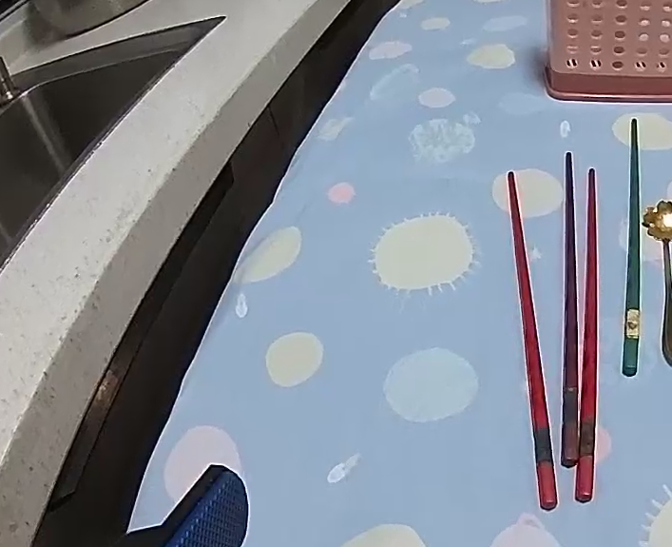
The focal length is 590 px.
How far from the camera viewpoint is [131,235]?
35.6cm

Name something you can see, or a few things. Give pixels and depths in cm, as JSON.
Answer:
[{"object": "gold spoon", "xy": [667, 284], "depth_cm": 29.3}, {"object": "blue dotted tablecloth", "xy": [404, 399], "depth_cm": 29.1}, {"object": "pink perforated utensil holder", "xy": [648, 23], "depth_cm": 37.7}]

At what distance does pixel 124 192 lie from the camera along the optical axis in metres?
0.386

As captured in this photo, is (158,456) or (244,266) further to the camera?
(244,266)

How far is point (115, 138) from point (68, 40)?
48.7 cm

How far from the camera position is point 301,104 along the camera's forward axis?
60.7 centimetres

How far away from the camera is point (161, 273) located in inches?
15.26

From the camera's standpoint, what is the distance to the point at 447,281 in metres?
0.338

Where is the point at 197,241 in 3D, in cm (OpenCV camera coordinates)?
(-10.2, -2.3, 42.0)

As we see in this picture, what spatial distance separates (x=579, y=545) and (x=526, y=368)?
0.098 metres

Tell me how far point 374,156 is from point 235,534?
36.3 centimetres

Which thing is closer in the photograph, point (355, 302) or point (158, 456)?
point (158, 456)

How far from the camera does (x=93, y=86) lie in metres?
0.692

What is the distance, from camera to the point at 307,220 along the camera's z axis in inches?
15.95

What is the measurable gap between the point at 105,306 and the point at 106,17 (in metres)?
0.654

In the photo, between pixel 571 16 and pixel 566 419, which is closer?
pixel 566 419

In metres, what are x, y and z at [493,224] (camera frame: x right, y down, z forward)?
(0.100, -0.032, 0.361)

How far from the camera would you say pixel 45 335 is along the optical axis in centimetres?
30.5
